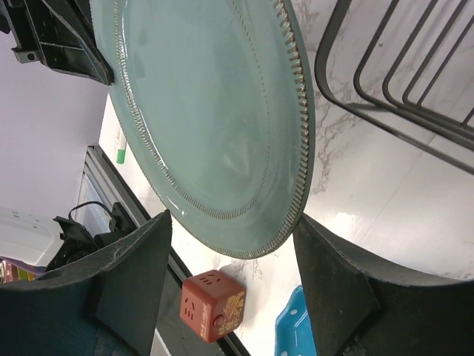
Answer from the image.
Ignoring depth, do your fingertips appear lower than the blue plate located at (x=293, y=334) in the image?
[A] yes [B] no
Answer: B
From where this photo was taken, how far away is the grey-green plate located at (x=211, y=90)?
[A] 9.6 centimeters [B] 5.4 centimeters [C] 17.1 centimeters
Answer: C
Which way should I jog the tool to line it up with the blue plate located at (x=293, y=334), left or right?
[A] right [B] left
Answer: A
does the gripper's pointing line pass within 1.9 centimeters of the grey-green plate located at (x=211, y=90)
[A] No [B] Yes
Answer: A
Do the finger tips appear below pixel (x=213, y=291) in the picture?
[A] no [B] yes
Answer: A
